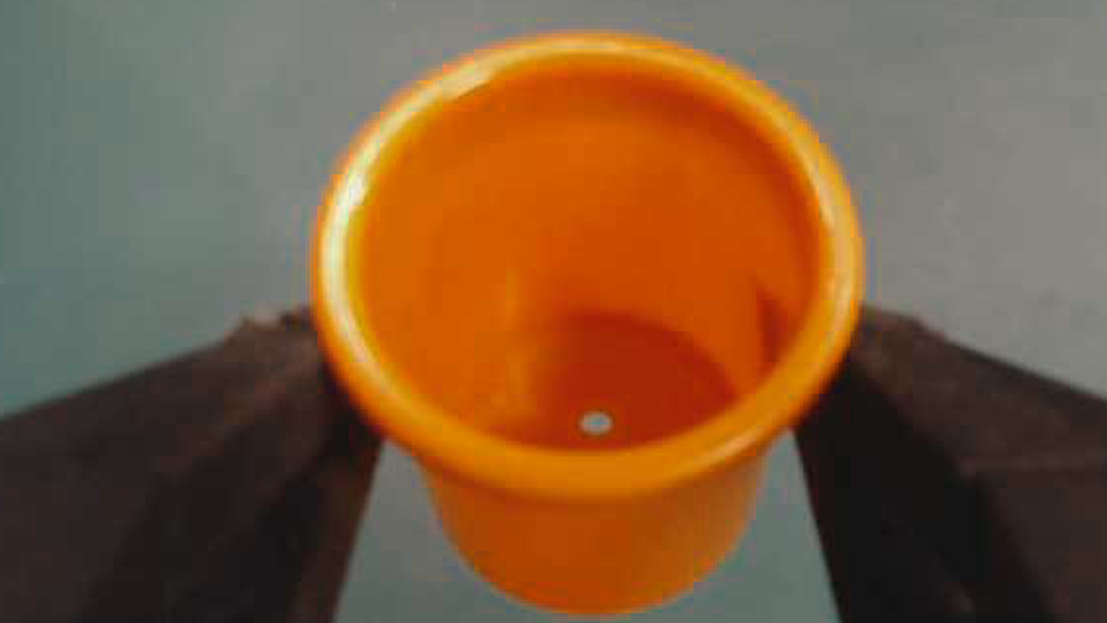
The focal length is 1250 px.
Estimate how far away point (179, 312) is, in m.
0.219
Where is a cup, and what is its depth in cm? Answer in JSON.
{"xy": [588, 243], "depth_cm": 14.7}
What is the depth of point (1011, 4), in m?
0.240
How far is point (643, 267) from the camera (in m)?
0.149
